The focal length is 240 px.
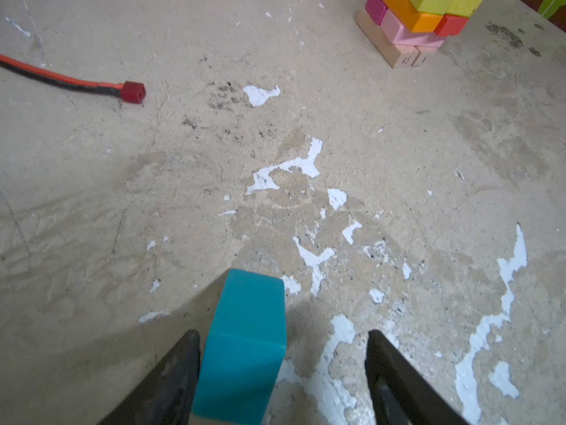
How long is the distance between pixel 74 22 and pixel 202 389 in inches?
9.97

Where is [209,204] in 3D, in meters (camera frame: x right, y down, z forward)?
(-0.043, -0.004, 0.139)

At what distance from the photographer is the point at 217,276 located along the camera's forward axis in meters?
0.123

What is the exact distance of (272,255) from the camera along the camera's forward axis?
13.4 centimetres

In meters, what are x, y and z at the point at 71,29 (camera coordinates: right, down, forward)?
(-0.159, -0.128, 0.177)

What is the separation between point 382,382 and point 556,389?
133mm

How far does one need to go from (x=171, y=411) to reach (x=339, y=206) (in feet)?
0.408

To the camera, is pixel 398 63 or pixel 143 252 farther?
pixel 398 63

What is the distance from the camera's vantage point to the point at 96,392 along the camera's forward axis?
96 millimetres

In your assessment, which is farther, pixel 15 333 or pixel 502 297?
pixel 502 297

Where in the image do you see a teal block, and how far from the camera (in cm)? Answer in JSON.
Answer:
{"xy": [244, 341], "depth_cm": 8.4}

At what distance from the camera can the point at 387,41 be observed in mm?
234

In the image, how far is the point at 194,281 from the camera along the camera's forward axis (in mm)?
120

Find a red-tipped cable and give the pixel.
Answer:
(132, 91)

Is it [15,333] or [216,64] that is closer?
[15,333]

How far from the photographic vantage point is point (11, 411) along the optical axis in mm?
90

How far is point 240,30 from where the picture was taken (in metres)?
0.216

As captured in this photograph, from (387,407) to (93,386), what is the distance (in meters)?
0.113

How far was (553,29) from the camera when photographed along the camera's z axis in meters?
0.375
